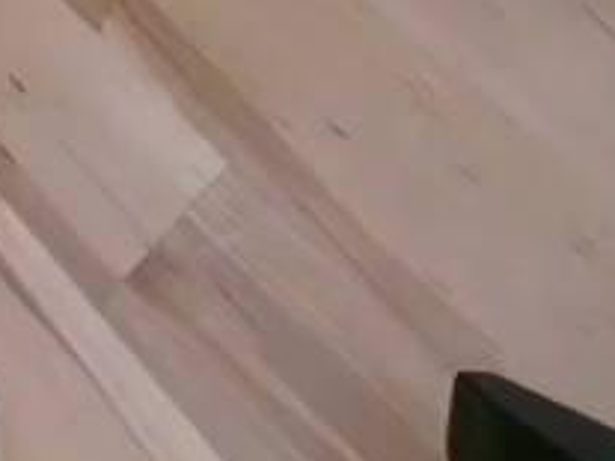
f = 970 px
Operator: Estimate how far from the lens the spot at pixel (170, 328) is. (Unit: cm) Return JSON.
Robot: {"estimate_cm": 20}
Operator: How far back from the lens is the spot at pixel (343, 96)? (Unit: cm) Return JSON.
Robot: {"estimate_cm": 20}
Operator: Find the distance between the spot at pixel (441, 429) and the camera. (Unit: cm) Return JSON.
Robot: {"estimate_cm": 18}
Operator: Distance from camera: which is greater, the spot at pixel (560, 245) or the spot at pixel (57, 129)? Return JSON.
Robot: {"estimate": "spot at pixel (57, 129)"}
